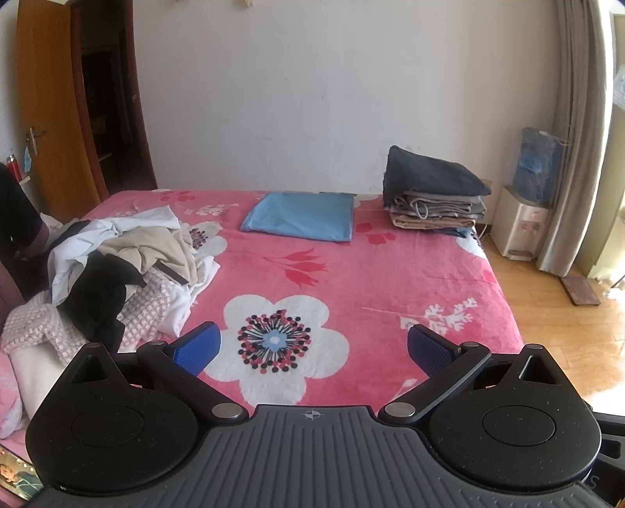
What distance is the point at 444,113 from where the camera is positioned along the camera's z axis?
4.183ft

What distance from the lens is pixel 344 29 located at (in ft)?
3.636

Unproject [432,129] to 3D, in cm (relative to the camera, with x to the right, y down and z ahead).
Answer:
(62.2, -66.7, 134.0)

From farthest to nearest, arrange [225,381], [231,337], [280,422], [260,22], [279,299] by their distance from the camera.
[260,22], [279,299], [231,337], [225,381], [280,422]

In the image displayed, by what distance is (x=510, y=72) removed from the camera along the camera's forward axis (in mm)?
1023

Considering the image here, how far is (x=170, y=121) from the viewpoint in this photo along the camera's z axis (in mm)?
1556

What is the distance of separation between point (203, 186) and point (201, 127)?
411 millimetres

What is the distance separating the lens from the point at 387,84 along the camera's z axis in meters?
1.253

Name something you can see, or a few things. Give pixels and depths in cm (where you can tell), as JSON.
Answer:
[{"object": "pink flowered bed", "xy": [351, 281], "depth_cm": 59.4}, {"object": "wooden door", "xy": [50, 129]}, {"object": "folded blue garment", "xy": [300, 215], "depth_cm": 80.0}]

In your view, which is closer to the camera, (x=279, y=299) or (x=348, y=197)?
(x=279, y=299)

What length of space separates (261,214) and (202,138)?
1146 mm

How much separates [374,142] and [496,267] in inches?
37.12

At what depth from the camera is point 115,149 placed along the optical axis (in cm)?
225.7

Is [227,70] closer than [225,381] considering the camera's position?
No

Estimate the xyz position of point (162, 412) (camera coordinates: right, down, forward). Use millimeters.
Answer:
(-36, 37, 56)

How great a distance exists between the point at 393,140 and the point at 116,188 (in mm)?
2568

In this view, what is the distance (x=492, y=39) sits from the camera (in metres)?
0.948

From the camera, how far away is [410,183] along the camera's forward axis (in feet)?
2.121
